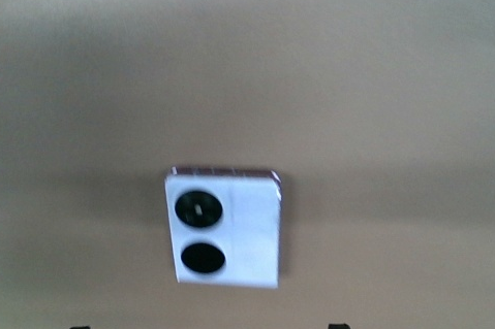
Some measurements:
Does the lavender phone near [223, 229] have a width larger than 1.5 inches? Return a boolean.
True
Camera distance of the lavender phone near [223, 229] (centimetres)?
26.6
